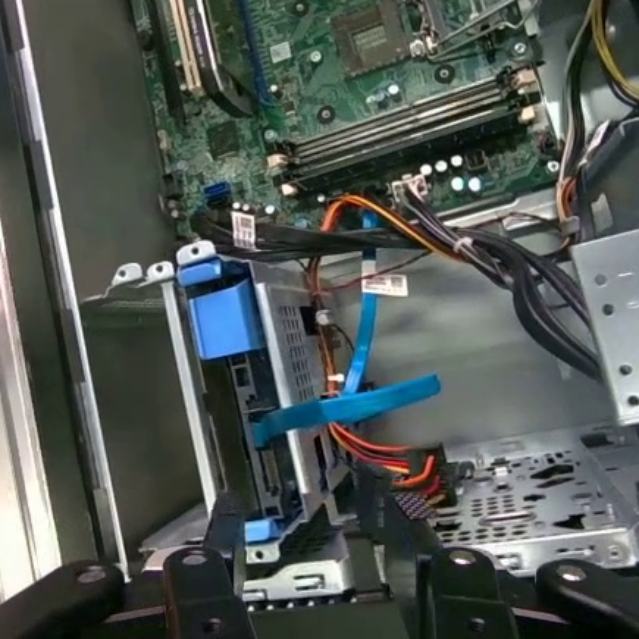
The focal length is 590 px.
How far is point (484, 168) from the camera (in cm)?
33.6
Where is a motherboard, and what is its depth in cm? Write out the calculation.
Position in the image: (372, 68)
Endpoints: (149, 91), (536, 48)
Size in the image = √((536 − 149)² + (91 − 48)²) = 389 px
Real size ≈ 25.4 cm
Distance from the camera = focal length × real size / size in the image = 590 × 25.4 / 389 = 38.5 cm
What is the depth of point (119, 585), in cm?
10.5
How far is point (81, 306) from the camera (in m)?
0.254
